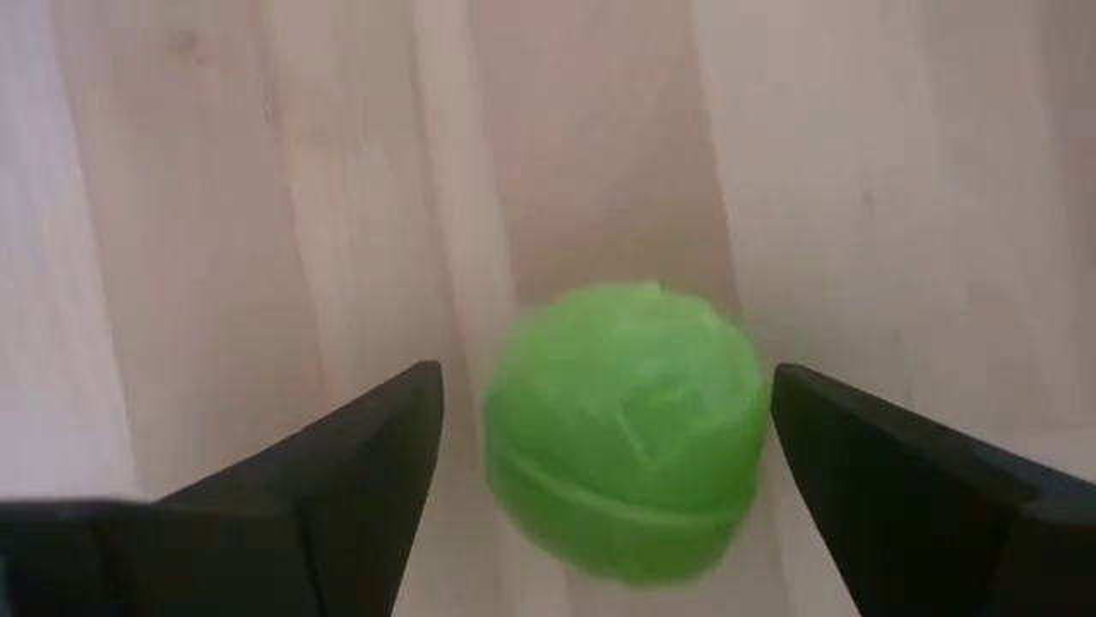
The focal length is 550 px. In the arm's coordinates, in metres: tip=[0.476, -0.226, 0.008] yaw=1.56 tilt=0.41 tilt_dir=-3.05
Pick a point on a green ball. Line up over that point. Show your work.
Green ball: at (629, 393)
Going straight down, the gripper lands at: (599, 397)
Offset right in the image ≈ 0.004 m
Offset up in the image ≈ 0.003 m
Image right, in the arm's axes = (cos(yaw), sin(yaw)) = (cos(1.56), sin(1.56)) = (0.011, 1.000)
Image up, in the arm's axes = (-sin(yaw), cos(yaw)) = (-1.000, 0.011)
Move = offset right * image right + offset up * image up = 0.004 * (0.011, 1.000) + 0.003 * (-1.000, 0.011) = (-0.003, 0.004) m
Target = tip + move = (0.476, -0.226) + (-0.003, 0.004) = (0.473, -0.222) m
Length of the move = sqrt((-0.003)^2 + 0.004^2) = 0.005 m
Lined up to begin with (within 0.02 m)? 0.005 < 0.02, so yes
